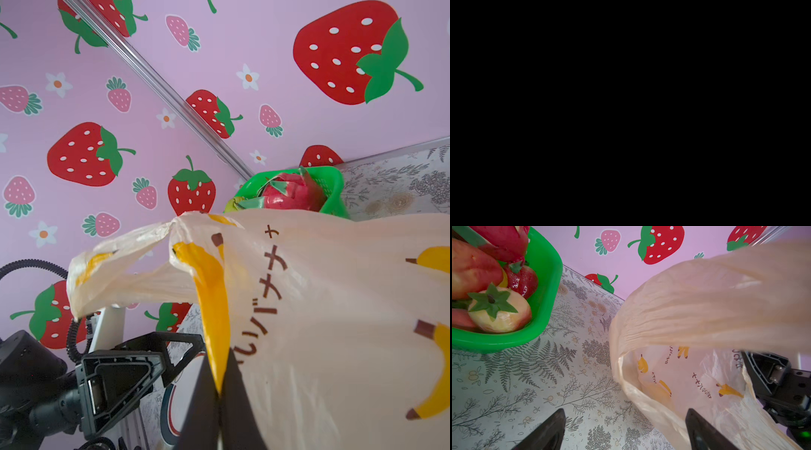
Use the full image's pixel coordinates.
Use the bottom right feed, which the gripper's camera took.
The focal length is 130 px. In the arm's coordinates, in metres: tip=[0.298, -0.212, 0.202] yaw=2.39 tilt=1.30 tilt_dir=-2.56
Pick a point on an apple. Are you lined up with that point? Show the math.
Apple: pixel (502, 313)
Spot straight below the gripper: (547, 444)
Gap right in the picture ~ -0.122 m
Gap up in the picture ~ 0.102 m
Picture right, in the arm's axes = (cos(yaw), sin(yaw)) = (cos(2.39), sin(2.39)) = (-0.731, 0.683)
Picture up, in the arm's axes = (-sin(yaw), cos(yaw)) = (-0.683, -0.731)
Move = gap right * picture right + gap up * picture up = -0.122 * (-0.731, 0.683) + 0.102 * (-0.683, -0.731) = (0.020, -0.158) m
New position = tip + move = (0.298, -0.212) + (0.020, -0.158) = (0.318, -0.370) m
Distance to move = sqrt(0.020**2 + (-0.158)**2) = 0.159 m
Lined up (within 0.02 m)? 0.159 >= 0.02, so no
